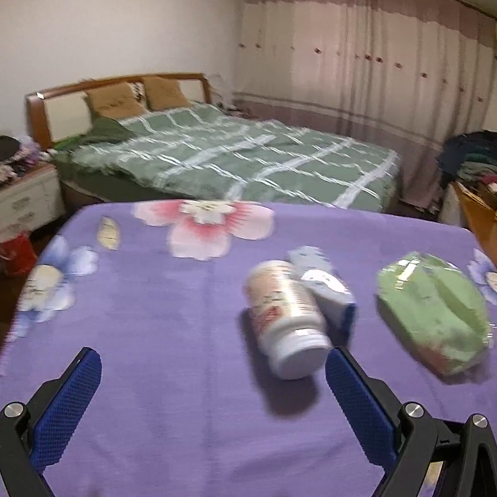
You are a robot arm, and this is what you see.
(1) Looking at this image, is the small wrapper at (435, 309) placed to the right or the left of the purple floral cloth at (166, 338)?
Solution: Right
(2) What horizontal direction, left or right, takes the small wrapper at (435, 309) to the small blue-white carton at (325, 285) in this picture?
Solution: Left
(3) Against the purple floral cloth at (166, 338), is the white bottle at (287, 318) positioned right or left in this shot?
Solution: Right
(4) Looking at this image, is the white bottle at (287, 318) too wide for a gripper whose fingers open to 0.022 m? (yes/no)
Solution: Yes
